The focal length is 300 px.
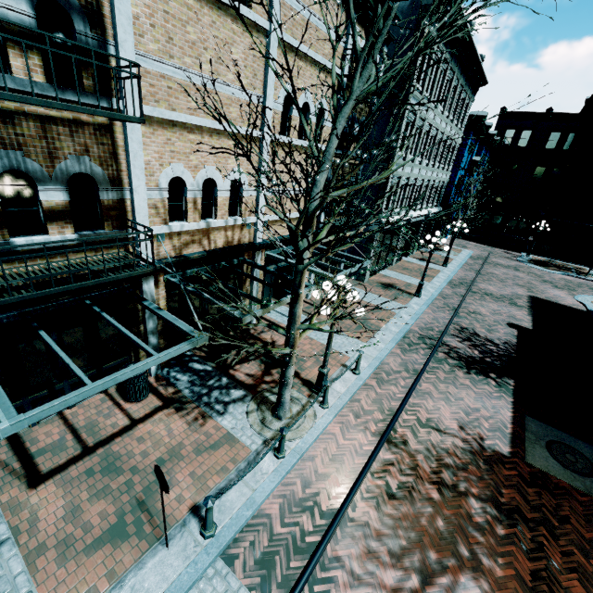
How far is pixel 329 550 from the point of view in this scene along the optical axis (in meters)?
5.36

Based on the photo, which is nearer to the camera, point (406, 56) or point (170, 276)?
point (406, 56)

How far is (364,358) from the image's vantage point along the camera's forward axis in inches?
420

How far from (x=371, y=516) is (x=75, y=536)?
532cm

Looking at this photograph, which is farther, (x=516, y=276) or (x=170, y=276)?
(x=516, y=276)

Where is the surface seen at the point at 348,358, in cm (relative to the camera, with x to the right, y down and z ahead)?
(187, 220, 1058)

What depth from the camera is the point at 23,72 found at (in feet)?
15.2

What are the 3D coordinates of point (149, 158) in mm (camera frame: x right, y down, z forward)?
(-3256, -3051, 6574)

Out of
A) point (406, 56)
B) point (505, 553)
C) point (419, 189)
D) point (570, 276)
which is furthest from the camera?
point (570, 276)

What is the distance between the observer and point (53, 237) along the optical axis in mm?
5598

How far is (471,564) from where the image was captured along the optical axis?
5441mm

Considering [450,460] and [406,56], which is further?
[450,460]

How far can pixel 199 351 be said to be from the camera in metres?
9.84

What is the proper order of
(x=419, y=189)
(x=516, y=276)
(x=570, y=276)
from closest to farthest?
(x=419, y=189) < (x=516, y=276) < (x=570, y=276)

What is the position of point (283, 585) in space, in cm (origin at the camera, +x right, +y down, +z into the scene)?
(-20, 472, 485)

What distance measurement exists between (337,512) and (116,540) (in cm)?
601

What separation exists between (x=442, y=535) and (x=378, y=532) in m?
1.30

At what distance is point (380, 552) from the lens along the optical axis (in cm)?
543

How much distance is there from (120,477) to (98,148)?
21.3 ft

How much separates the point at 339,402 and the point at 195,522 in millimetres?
4509

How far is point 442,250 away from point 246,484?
2779 centimetres

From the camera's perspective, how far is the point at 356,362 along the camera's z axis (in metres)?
9.67

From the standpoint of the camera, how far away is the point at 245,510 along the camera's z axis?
5.65m
